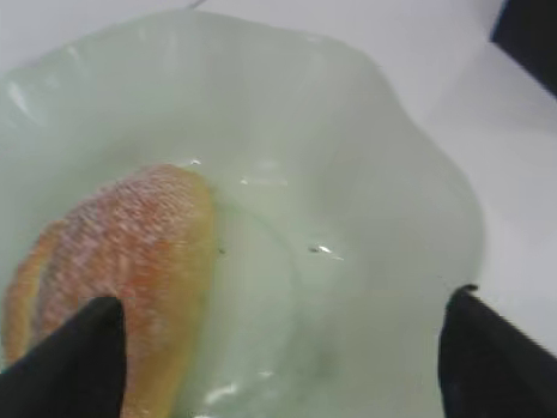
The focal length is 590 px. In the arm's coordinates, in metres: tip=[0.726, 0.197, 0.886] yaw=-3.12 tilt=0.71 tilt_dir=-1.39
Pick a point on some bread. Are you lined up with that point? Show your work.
Bread: at (150, 297)
Going straight down, the gripper lands at: (317, 359)
Gap right in the image ≈ -0.051 m
Gap up in the image ≈ 0.016 m
Image right, in the arm's axes = (cos(yaw), sin(yaw)) = (cos(-3.12), sin(-3.12)) = (-1.000, -0.022)
Image up, in the arm's axes = (-sin(yaw), cos(yaw)) = (0.022, -1.000)
Move = gap right × image right + gap up × image up = -0.051 × (-1.000, -0.022) + 0.016 × (0.022, -1.000) = (0.051, -0.015) m
New position = tip + move = (0.726, 0.197) + (0.051, -0.015) = (0.777, 0.182) m
Distance to move = √(0.051² + (-0.015)²) = 0.053 m
Lined up (within 0.02 m)? 0.053 ≥ 0.02, so no
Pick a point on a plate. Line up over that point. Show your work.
Plate: at (365, 214)
Going straight down, the gripper lands at: (317, 359)
Gap right in the image ≈ 0.021 m
Gap up in the image ≈ 0.058 m
Image right, in the arm's axes = (cos(yaw), sin(yaw)) = (cos(-3.12), sin(-3.12)) = (-1.000, -0.022)
Image up, in the arm's axes = (-sin(yaw), cos(yaw)) = (0.022, -1.000)
Move = gap right × image right + gap up × image up = 0.021 × (-1.000, -0.022) + 0.058 × (0.022, -1.000) = (-0.020, -0.058) m
New position = tip + move = (0.726, 0.197) + (-0.020, -0.058) = (0.706, 0.139) m
Distance to move = √((-0.020)² + (-0.058)²) = 0.061 m
Lined up before the move (within 0.02 m)? 0.061 ≥ 0.02, so no
